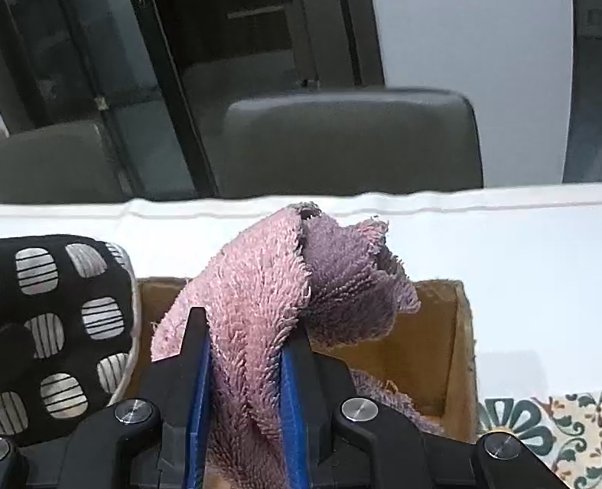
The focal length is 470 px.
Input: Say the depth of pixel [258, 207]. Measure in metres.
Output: I'd estimate 0.635 m.
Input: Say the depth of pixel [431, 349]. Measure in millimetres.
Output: The camera is 309 mm from pixel [431, 349].
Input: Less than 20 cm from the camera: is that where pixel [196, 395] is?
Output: yes
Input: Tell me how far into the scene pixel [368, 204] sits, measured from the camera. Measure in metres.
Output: Approximately 0.591 m.
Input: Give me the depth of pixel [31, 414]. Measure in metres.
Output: The camera is 0.146 m from pixel [31, 414].
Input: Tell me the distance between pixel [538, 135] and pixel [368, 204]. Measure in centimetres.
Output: ~104.1 cm
